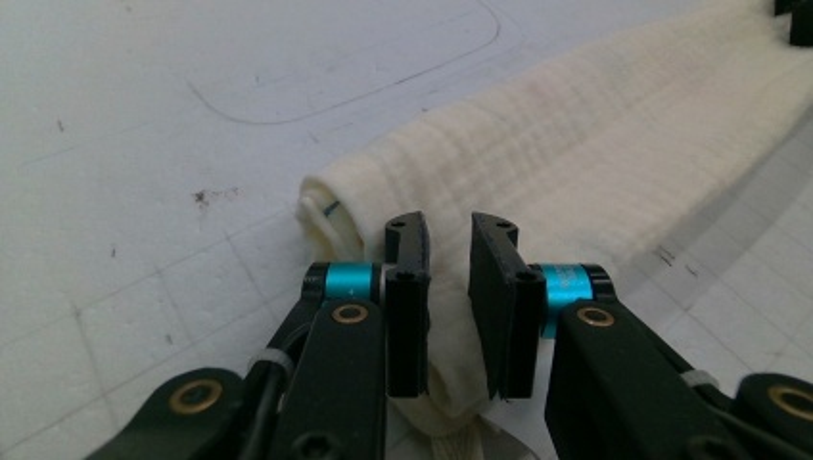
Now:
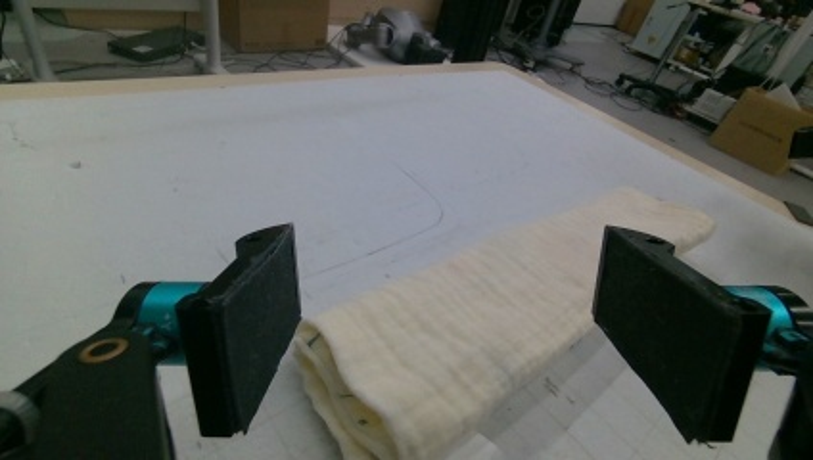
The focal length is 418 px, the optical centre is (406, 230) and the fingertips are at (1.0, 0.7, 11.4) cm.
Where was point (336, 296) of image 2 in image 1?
[353, 137]
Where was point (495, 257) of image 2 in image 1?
[587, 78]
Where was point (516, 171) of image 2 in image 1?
out of view
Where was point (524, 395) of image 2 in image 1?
[630, 271]
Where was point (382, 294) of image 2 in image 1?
[423, 127]
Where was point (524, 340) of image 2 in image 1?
[630, 206]
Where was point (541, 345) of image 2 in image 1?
[660, 210]
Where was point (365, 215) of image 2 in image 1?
[392, 33]
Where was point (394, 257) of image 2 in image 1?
[432, 86]
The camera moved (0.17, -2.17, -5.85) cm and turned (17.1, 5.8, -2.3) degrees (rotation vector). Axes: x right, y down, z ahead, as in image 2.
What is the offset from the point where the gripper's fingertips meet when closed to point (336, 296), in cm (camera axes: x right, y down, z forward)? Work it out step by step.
Same point in image 1: (353, 137)
Lens distortion: small
With the camera's turn undone = (353, 137) rotated by (-17.1, -5.8, 2.3) degrees = (312, 260)
Shift in y = 260 − 296 = -36 px
Pixels from centre = 260 − 230 = 30 px
Depth = (focal length × move down − pixels from centre × move ahead) ÷ shift = (418 × (-2.17) − 30 × (-5.85)) ÷ (-36) = (-907.06 − (-175.5)) ÷ (-36) = -731.56 ÷ (-36) = 20.3 cm
Right of the camera = (x − centre x) × depth ÷ focal length = (336 − 406) × 20.3 ÷ 418 = -3.4 cm
Down from the camera = (y − centre y) × depth ÷ focal length = (296 − 230) × 20.3 ÷ 418 = 3.2 cm
From the fingertips = (right, down, depth) − fingertips = (-3.4, 3.2, 20.3) − (1.0, 0.7, 11.4) = (-4.4, 2.5, 8.9) cm
Between the fingers? no
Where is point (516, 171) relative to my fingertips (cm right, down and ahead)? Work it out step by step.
Same point in image 1: out of view, so can't triangulate
Depth by eye ≈ 35.6 cm
Right of the camera = (x − centre x) × depth ÷ focal length = (516 − 406) × 35.6 ÷ 418 = 9.4 cm
Down from the camera = (y − centre y) × depth ÷ focal length = (171 − 230) × 35.6 ÷ 418 = -5.0 cm
From the fingertips = (right, down, depth) − fingertips = (9.4, -5.0, 35.6) − (1.0, 0.7, 11.4) = (8.4, -5.7, 24.2) cm
Between the fingers? no
